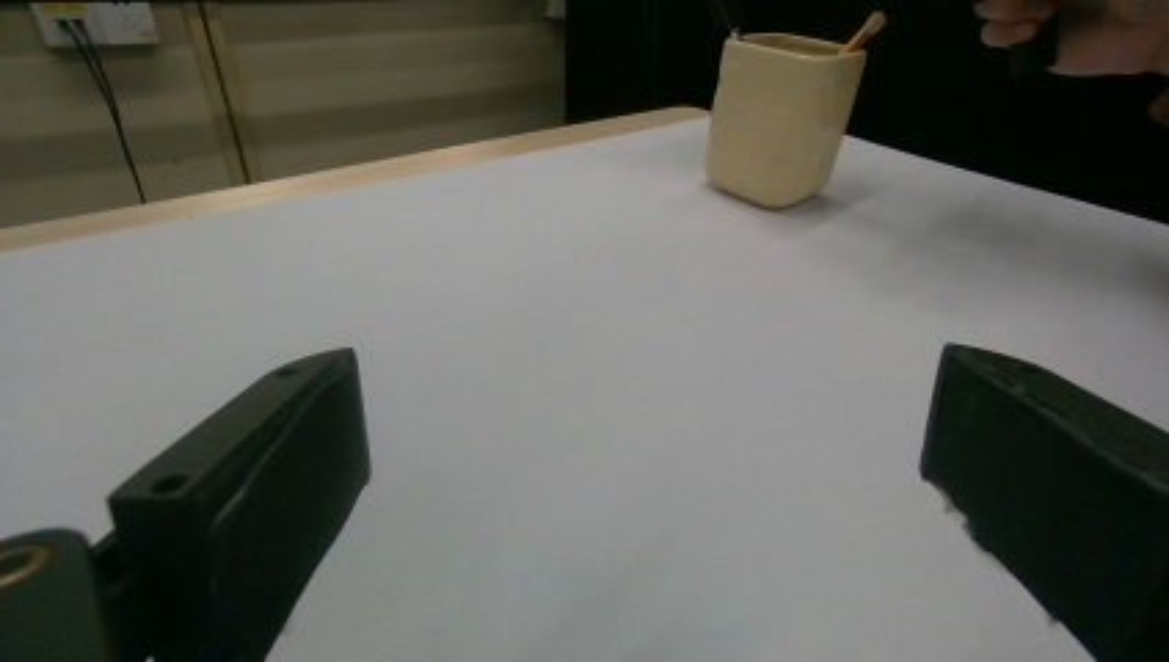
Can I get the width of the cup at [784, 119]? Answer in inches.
Something like 3.7 inches.
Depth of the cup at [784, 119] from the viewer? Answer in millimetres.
Depth: 415 millimetres.
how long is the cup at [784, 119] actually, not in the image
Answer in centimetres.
Looks like 13.8 centimetres.
